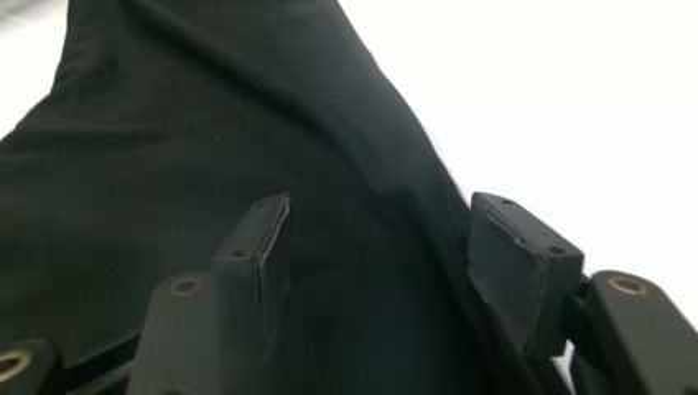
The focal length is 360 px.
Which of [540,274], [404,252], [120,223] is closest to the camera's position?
[540,274]

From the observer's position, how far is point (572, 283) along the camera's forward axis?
0.07m

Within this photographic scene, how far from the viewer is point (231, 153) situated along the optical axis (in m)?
0.17

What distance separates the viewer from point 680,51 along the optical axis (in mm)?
171

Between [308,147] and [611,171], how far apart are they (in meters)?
0.13

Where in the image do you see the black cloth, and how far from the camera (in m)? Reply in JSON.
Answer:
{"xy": [167, 124], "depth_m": 0.190}

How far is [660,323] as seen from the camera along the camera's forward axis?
0.184ft

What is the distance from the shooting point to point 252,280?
6.8 centimetres

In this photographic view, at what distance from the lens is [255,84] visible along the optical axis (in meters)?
0.19

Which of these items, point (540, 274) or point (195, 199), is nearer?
point (540, 274)

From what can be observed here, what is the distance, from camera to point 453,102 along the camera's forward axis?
0.17 metres

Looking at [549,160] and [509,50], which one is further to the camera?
[509,50]

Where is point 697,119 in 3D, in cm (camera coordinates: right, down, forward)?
(14.7, -3.3, 15.1)

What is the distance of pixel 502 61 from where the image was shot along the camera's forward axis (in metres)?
0.18

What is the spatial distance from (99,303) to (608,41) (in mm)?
259

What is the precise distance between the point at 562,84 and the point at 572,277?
0.453 ft

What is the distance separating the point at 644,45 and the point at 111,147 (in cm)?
27.5

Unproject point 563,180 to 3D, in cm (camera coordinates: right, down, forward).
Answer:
(8.8, -0.7, 14.5)
